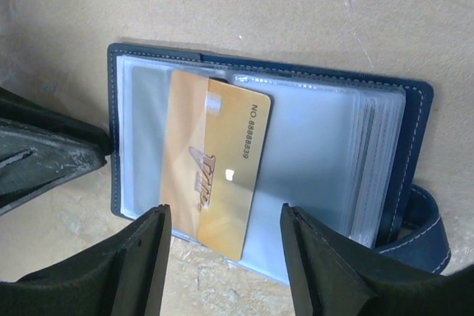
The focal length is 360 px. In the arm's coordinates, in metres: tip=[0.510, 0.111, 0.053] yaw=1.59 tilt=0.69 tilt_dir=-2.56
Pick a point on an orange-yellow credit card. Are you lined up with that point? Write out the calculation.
Orange-yellow credit card: at (218, 113)
Spot straight below the gripper: (255, 193)
Offset right in the picture ≈ -0.019 m
Offset up in the picture ≈ 0.040 m
Picture right, in the arm's axes = (cos(yaw), sin(yaw)) = (cos(1.59), sin(1.59)) = (-0.019, 1.000)
Picture up, in the arm's axes = (-sin(yaw), cos(yaw)) = (-1.000, -0.019)
Move = offset right * picture right + offset up * picture up = -0.019 * (-0.019, 1.000) + 0.040 * (-1.000, -0.019) = (-0.040, -0.020) m
Target = tip + move = (0.510, 0.111) + (-0.040, -0.020) = (0.470, 0.091) m
Distance to move = sqrt((-0.040)^2 + (-0.020)^2) = 0.045 m
Lined up (within 0.02 m)? 0.045 >= 0.02, so no
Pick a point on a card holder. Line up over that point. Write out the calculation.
Card holder: at (320, 93)
Spot straight below the gripper: (255, 193)
Offset right in the picture ≈ 0.031 m
Offset up in the picture ≈ 0.051 m
Picture right, in the arm's axes = (cos(yaw), sin(yaw)) = (cos(1.59), sin(1.59)) = (-0.019, 1.000)
Picture up, in the arm's axes = (-sin(yaw), cos(yaw)) = (-1.000, -0.019)
Move = offset right * picture right + offset up * picture up = 0.031 * (-0.019, 1.000) + 0.051 * (-1.000, -0.019) = (-0.052, 0.030) m
Target = tip + move = (0.510, 0.111) + (-0.052, 0.030) = (0.458, 0.141) m
Distance to move = sqrt((-0.052)^2 + 0.030^2) = 0.060 m
Lined up already (within 0.02 m)? 0.060 >= 0.02, so no
